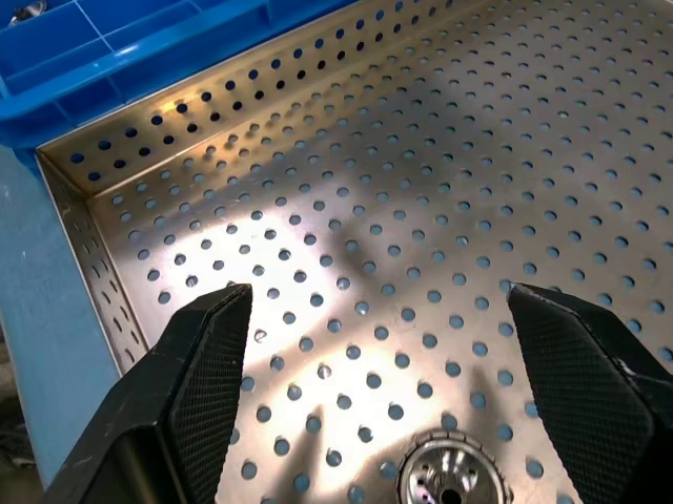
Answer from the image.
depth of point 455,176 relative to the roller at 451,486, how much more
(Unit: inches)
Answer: Roughly 3.2 inches
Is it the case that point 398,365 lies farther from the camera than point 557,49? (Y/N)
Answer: N
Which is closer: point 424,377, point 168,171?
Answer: Point 424,377
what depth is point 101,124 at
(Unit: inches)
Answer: Roughly 7.8 inches
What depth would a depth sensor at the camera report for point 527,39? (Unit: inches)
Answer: Roughly 10.4 inches
